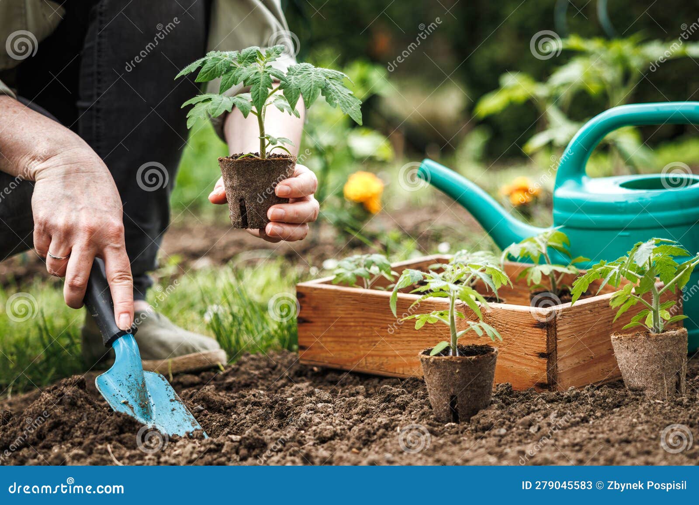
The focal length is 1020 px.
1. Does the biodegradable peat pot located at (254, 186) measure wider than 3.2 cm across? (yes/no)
Yes.
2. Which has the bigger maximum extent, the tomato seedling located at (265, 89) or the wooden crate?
my pick is the wooden crate
